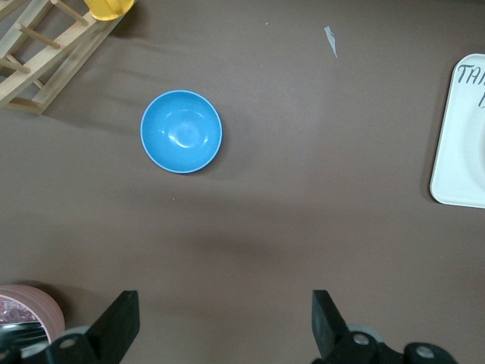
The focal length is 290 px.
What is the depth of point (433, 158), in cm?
53.4
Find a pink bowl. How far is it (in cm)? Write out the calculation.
Position in the image: (46, 310)
Edges: (13, 285), (62, 331)
Size in the image = √((62 - 13)² + (331 - 285)²) = 67 px
Actual size ≈ 12.4 cm
Distance = focal length · actual size / size in the image = 290 · 12.4 / 67 = 53.7 cm
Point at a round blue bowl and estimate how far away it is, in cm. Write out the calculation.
Position in the image: (180, 128)
Edges: (181, 90), (181, 173)
Size in the image = 173 - 90 = 83 px
Actual size ≈ 13.7 cm
Distance = focal length · actual size / size in the image = 290 · 13.7 / 83 = 47.9 cm
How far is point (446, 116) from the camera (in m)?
0.522
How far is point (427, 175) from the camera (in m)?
0.539
